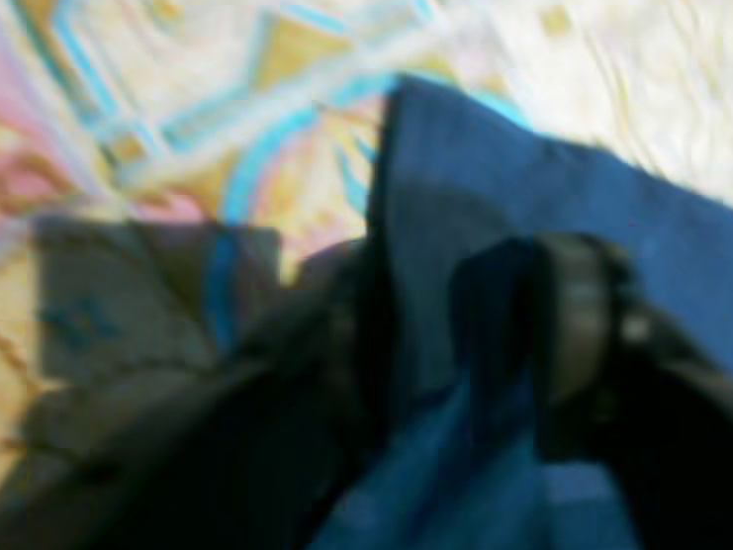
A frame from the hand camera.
How much distance lies between the spot at (59, 78) and the spot at (341, 151), point to point (cm)? Around 4.9 cm.
For the log: distance between the spot at (491, 164) and the spot at (443, 336) (cm)? About 3.5 cm, straight-line.
Compute the norm of the vector from the spot at (675, 172) to the spot at (703, 59). Report lengths in cm. Straight line: 2.9 cm.
Give me the depth of the spot at (341, 151). Report lengths in cm. Approximately 11.0 cm.
How much distance separates the camera from the spot at (59, 78) (cm)? Looks like 10.8 cm.
Where along the depth axis is the spot at (491, 164), counting from the camera (cm)? 10.5 cm, roughly.
The spot at (703, 59) is how far from the camera (cm)? It's 11.5 cm away.
